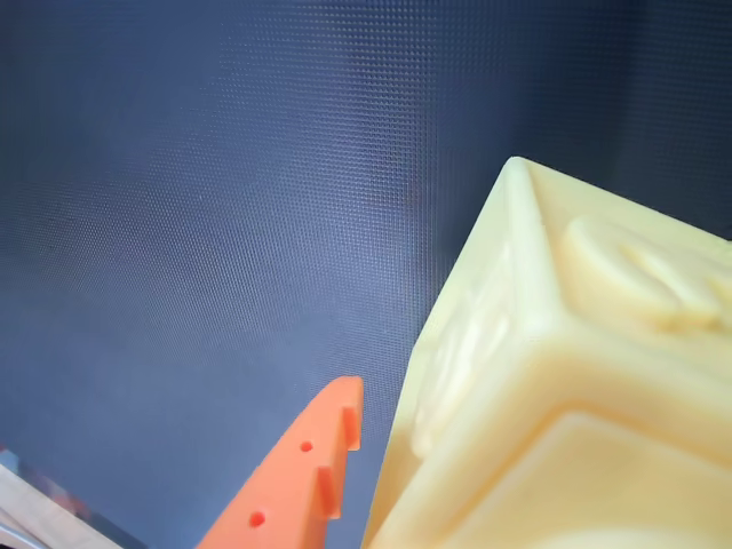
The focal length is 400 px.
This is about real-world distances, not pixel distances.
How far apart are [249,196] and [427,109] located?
3.67 inches

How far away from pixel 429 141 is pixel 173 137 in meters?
0.12

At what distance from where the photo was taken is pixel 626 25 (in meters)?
0.12

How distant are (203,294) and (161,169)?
0.243 feet

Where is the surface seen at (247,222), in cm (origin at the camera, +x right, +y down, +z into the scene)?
(-5.9, -2.9, 20.1)

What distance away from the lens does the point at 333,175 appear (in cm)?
17.4

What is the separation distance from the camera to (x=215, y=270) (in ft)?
0.74

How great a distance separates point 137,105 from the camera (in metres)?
0.19

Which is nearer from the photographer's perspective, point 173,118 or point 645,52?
point 645,52

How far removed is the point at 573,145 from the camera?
141 mm

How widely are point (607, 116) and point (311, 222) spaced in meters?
0.12

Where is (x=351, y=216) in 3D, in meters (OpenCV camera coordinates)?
(-0.006, -0.029, 0.181)

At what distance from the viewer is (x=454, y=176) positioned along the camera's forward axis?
158 millimetres

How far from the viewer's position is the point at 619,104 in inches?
5.15

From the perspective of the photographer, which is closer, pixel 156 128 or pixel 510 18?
pixel 510 18

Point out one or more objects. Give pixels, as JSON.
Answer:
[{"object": "block", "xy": [549, 389]}]

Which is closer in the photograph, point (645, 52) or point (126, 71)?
point (645, 52)

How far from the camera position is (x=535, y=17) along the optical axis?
0.13 m
